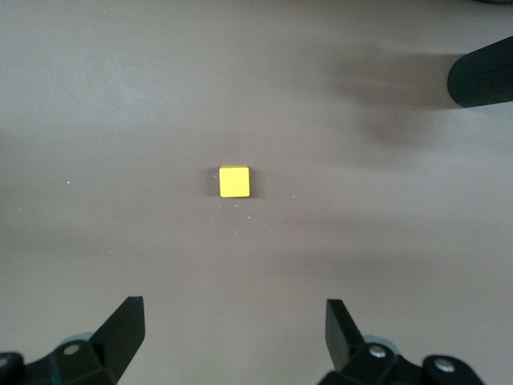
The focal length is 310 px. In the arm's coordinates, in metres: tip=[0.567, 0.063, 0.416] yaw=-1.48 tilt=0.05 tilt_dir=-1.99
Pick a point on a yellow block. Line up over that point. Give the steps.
Yellow block: pixel (234, 176)
Going straight down, the gripper lands at: (241, 198)
Offset right in the picture ≈ -0.011 m
Offset up in the picture ≈ 0.037 m
Picture right, in the arm's axes = (cos(yaw), sin(yaw)) = (cos(-1.48), sin(-1.48)) = (0.091, -0.996)
Picture up, in the arm's axes = (-sin(yaw), cos(yaw)) = (0.996, 0.091)
Move = offset right × picture right + offset up × picture up = -0.011 × (0.091, -0.996) + 0.037 × (0.996, 0.091) = (0.036, 0.014) m
Target = tip + move = (0.567, 0.063) + (0.036, 0.014) = (0.603, 0.077) m
Length of the move = √(0.036² + 0.014²) = 0.039 m
Lined up to begin with (within 0.02 m)? 0.039 ≥ 0.02, so no
